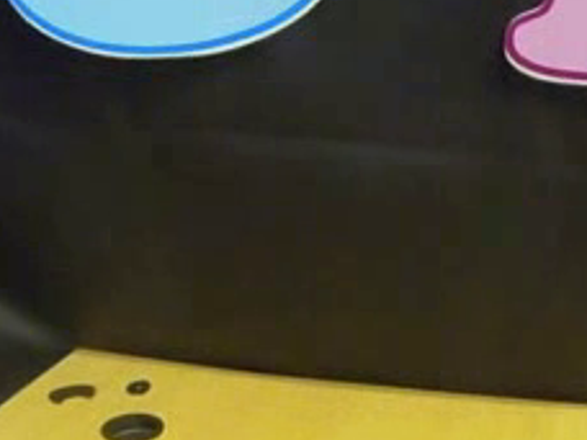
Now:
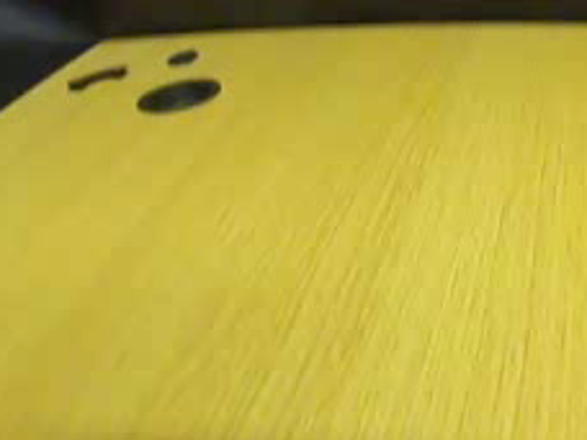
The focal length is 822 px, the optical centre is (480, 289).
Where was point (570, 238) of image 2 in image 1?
out of view
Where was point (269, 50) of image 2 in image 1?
[204, 390]
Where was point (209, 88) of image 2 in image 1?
[156, 425]
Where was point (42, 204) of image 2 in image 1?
out of view
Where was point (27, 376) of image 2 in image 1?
out of view
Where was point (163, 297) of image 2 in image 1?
out of view
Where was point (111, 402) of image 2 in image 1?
out of view
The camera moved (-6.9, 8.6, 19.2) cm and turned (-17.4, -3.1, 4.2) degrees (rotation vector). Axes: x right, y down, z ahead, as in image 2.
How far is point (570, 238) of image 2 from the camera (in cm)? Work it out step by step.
In image 1: out of view, so can't triangulate
Estimated depth ≈ 33.8 cm
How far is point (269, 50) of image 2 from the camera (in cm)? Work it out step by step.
In image 1: (204, 390)
Lens distortion: too large to triangulate
Estimated depth ≈ 54.5 cm
